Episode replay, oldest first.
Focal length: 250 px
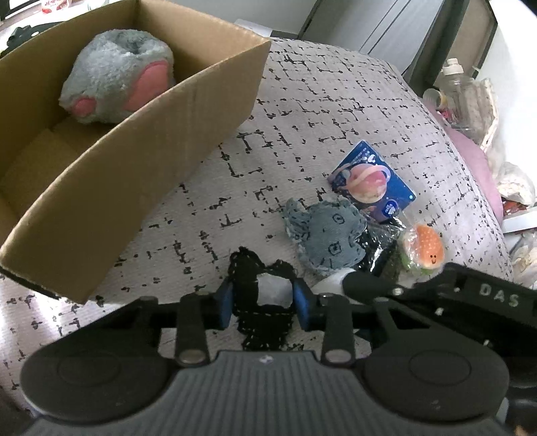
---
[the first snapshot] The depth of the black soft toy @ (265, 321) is 13.9 cm.
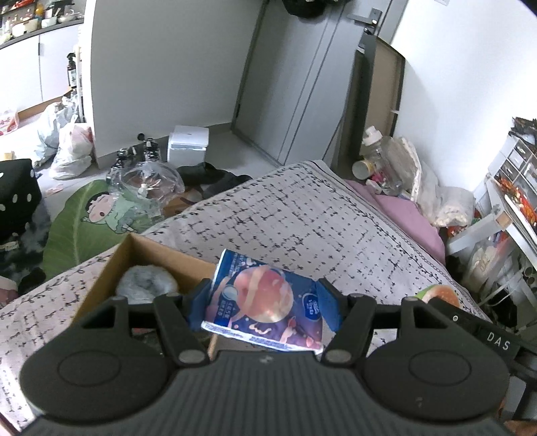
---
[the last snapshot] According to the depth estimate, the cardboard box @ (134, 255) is 30.7 cm from the camera.
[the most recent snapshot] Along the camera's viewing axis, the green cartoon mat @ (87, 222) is 86.2 cm out.
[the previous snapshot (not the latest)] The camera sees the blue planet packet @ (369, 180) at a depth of 20.0 cm.
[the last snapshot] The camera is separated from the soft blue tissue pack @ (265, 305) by 12.8 cm.
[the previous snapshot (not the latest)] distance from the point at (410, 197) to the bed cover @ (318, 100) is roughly 17.1 cm
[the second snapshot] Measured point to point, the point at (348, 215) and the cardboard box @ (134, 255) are 44.1 cm apart.
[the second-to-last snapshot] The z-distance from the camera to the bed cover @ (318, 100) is 28.0 cm.
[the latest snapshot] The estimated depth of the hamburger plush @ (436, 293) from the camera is 18.7 cm.
